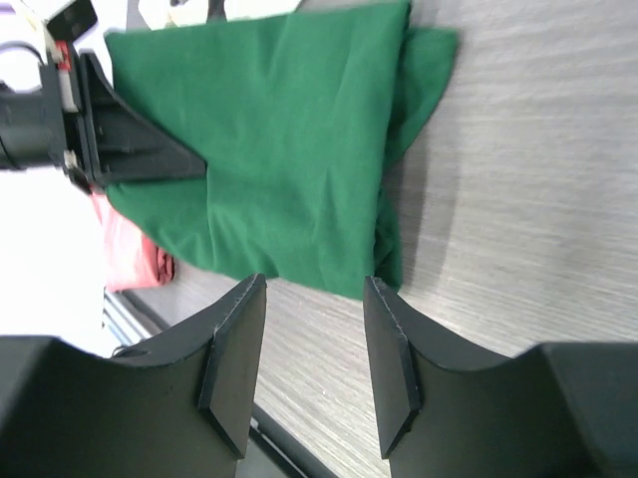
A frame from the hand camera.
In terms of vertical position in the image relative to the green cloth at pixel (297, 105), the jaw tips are further down.
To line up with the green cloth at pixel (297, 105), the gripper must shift left.
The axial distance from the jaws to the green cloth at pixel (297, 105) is 16.8 centimetres.
